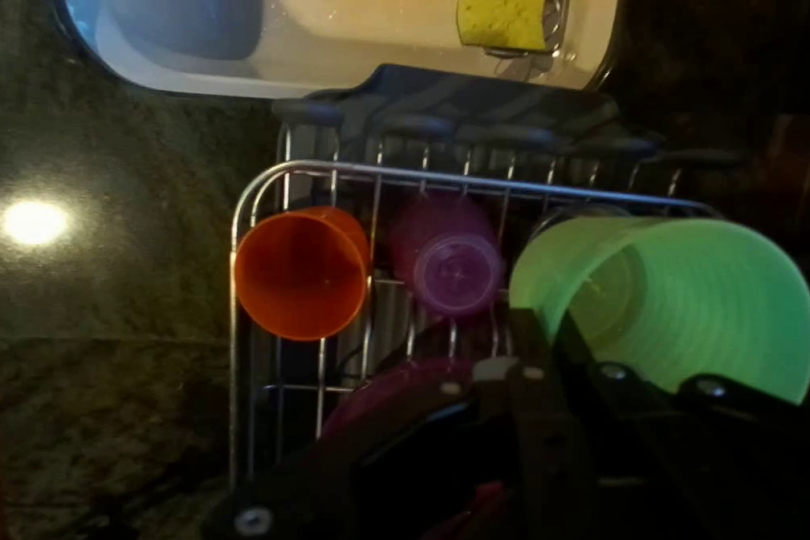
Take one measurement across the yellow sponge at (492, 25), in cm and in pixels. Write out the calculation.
True size ≈ 7.0 cm
Opposite edges: (457, 25), (542, 25)
Size in the image = 542 − 457 = 85 px
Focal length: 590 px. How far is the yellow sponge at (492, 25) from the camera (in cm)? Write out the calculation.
Distance = focal length × true size ÷ size in the image = 590 × 7.0 ÷ 85 = 48.6 cm
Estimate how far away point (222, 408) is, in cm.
51.4
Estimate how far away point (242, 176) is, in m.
0.449
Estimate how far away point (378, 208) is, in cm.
41.9
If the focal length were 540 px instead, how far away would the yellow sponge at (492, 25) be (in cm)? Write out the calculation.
Distance = focal length × true size ÷ size in the image = 540 × 7.0 ÷ 85 = 44.5 cm
